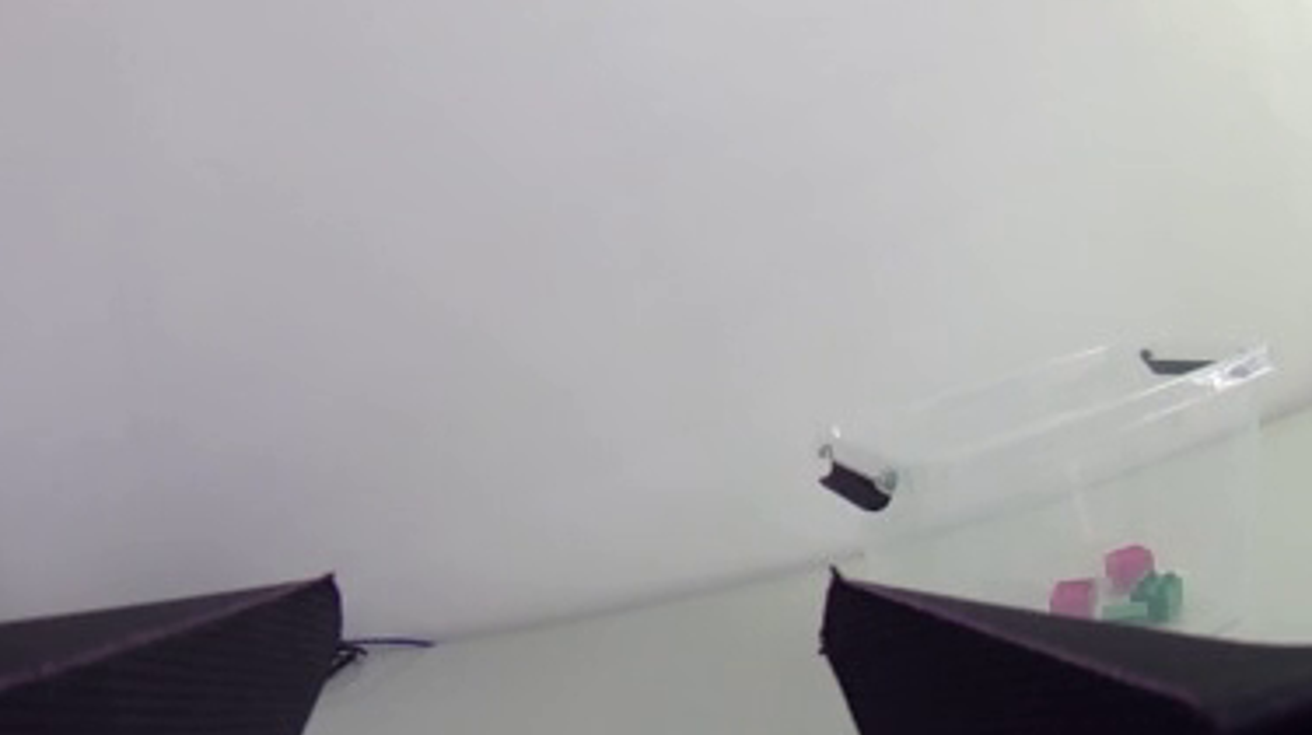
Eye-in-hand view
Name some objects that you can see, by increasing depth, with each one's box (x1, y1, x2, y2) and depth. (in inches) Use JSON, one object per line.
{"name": "clear plastic box", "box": [822, 343, 1274, 634], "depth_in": 14.0}
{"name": "pink block", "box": [1106, 546, 1155, 595], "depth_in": 14.7}

